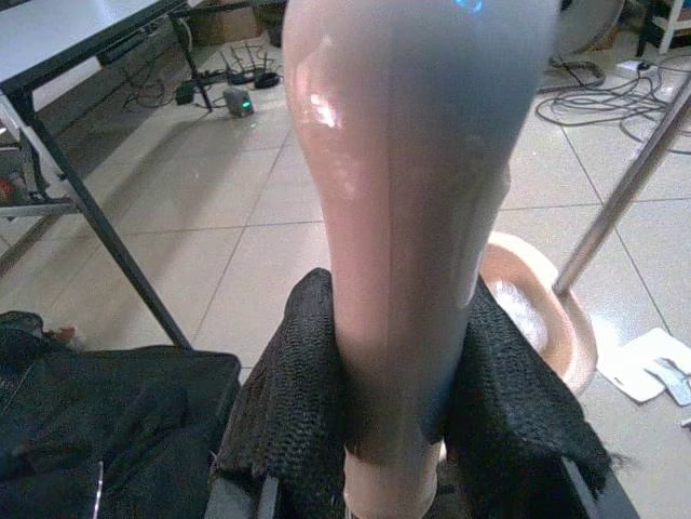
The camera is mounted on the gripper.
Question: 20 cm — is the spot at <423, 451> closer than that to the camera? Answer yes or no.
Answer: yes

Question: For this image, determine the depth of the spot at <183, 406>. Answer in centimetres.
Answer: 66 cm

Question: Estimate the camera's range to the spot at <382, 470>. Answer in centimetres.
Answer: 8 cm

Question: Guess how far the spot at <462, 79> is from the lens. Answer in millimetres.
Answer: 61 mm

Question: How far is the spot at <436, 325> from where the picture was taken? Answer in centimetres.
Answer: 6 cm

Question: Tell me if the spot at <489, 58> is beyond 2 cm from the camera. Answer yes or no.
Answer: yes

